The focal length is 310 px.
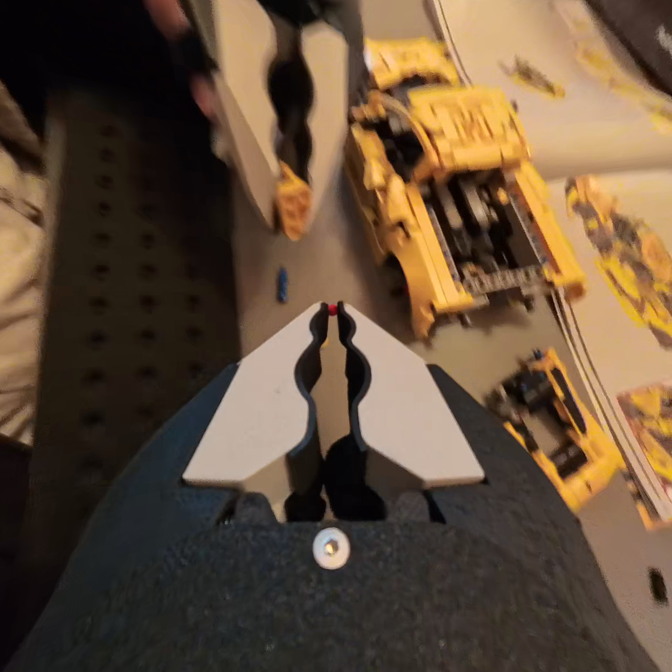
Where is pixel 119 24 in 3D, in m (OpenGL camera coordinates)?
(-0.141, 0.202, -0.200)

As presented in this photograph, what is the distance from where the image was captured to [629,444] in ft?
0.687

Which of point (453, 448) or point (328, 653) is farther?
point (453, 448)

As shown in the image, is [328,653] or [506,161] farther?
[506,161]

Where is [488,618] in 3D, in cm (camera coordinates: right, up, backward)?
(2.1, -3.9, -4.2)

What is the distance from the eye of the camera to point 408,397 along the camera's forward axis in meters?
0.084

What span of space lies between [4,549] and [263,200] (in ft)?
0.664

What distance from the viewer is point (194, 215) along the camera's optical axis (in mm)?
202

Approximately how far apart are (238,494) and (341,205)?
0.227 m

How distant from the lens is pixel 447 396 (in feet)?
0.275

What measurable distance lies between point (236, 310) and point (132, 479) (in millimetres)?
147

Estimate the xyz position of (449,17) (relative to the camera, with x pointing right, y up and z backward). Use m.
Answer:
(0.117, 0.329, -0.318)

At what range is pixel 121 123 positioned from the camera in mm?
209

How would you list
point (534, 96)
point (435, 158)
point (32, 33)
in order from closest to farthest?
point (435, 158), point (32, 33), point (534, 96)

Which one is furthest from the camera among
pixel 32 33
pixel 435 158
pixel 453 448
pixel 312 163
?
pixel 32 33

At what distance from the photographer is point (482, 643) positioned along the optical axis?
40 mm

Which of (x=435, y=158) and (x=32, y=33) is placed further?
(x=32, y=33)

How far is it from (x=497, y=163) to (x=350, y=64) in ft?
0.332

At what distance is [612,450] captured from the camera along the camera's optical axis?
202 mm

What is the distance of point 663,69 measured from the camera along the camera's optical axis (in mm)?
326

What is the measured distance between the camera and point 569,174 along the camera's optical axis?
0.862 ft

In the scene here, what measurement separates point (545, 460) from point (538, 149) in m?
0.243

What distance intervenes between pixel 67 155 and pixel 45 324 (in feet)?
0.374
